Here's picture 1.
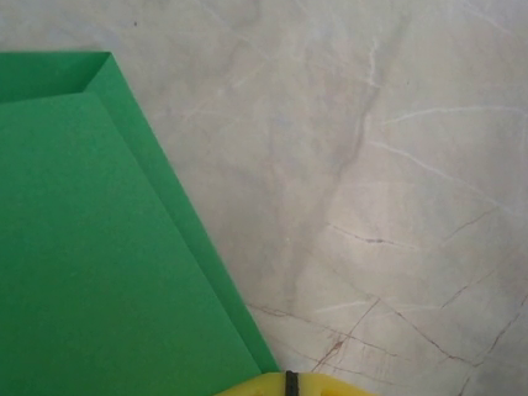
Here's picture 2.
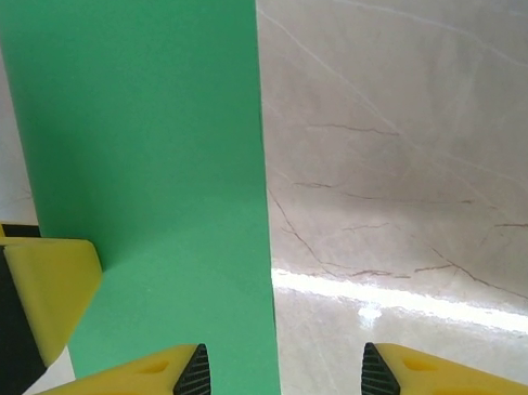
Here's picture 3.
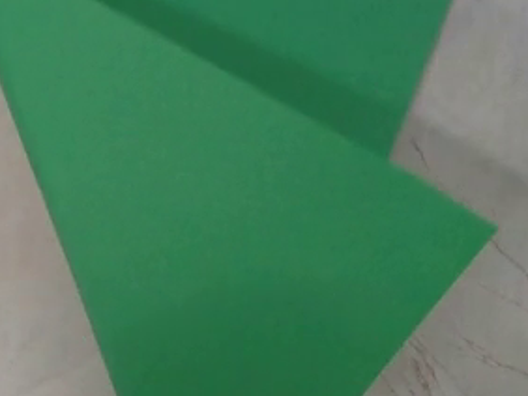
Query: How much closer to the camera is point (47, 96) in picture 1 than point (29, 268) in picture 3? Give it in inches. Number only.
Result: 3.7
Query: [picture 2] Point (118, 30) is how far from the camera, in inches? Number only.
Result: 5.2
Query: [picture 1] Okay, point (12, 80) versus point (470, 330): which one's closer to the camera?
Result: point (12, 80)
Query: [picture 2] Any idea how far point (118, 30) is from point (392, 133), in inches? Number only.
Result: 3.5
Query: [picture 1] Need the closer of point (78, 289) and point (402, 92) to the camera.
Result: point (78, 289)
